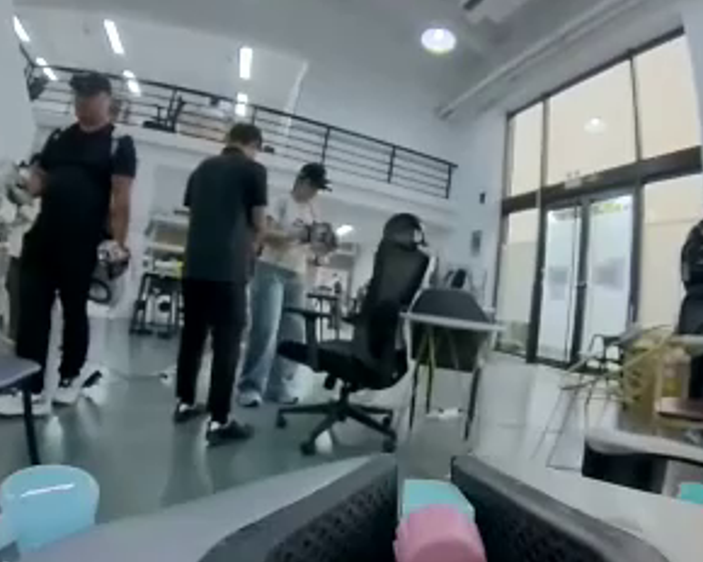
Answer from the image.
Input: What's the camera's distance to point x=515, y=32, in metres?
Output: 4.90 meters.
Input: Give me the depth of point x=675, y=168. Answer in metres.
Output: 2.90 meters.
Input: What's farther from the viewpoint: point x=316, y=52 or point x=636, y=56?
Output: Point x=316, y=52.
